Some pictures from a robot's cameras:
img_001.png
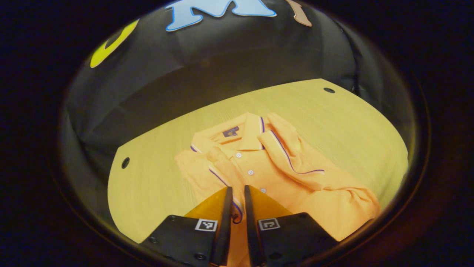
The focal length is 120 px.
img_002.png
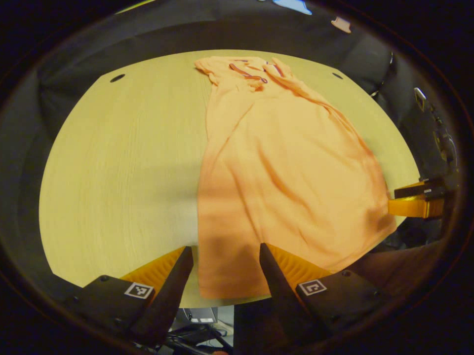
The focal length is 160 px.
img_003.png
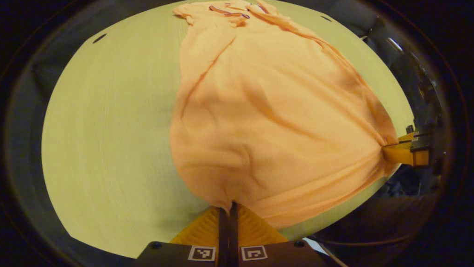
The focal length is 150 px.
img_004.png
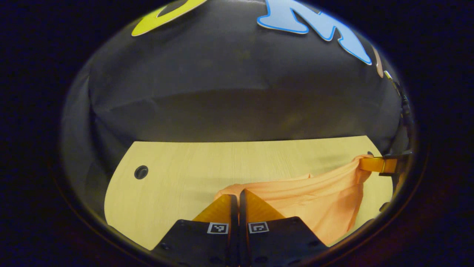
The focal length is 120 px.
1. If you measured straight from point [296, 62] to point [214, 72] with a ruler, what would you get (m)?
0.197
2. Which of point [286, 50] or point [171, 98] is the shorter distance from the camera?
point [286, 50]
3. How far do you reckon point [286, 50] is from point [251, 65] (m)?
0.096
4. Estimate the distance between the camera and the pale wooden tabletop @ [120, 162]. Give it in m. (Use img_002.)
0.181
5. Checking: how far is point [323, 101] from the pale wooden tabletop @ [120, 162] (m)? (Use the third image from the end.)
0.433
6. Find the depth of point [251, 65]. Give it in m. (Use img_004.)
0.227
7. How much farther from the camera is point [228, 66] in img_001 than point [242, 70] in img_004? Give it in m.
0.120
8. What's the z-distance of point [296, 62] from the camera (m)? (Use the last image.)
0.206
